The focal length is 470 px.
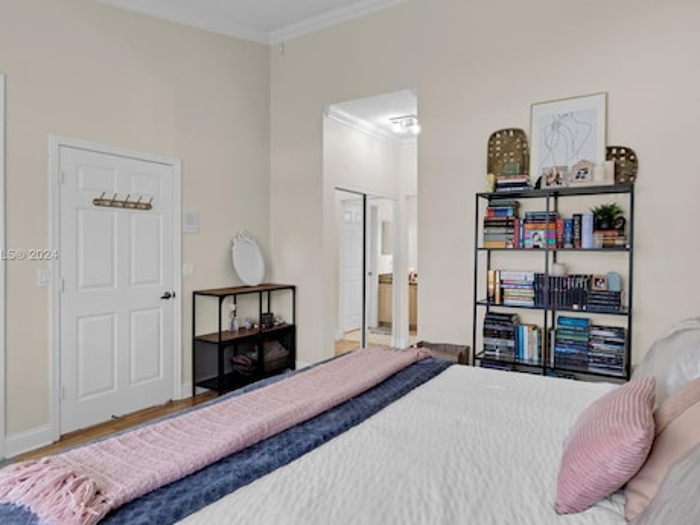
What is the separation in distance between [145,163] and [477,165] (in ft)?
8.22

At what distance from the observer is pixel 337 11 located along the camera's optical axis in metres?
3.99

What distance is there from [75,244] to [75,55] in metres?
1.28

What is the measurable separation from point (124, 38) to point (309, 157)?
1.73 metres

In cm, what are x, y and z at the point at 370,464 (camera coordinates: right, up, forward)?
(6, -55, 130)

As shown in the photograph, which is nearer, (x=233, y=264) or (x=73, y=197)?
(x=73, y=197)

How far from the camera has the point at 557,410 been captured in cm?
173

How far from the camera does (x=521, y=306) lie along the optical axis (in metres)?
3.14

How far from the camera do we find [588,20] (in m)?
3.09

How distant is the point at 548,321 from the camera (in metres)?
3.24

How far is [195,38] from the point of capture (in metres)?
3.90

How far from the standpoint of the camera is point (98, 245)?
10.9ft

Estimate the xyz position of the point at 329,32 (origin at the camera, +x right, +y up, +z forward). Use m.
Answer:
(-0.18, 2.05, 4.18)

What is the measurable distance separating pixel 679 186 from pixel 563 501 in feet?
8.19

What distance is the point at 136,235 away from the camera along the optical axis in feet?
11.6

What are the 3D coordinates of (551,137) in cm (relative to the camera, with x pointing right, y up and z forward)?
(137, 85, 319)

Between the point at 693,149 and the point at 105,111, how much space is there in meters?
3.83

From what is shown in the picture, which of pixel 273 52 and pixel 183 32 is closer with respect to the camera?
pixel 183 32

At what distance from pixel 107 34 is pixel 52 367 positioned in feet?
7.68

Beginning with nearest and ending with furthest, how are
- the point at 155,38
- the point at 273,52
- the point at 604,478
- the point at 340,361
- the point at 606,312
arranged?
the point at 604,478 → the point at 340,361 → the point at 606,312 → the point at 155,38 → the point at 273,52

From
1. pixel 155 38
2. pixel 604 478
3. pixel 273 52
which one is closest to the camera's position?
pixel 604 478

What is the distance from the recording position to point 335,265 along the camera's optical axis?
4.67 m
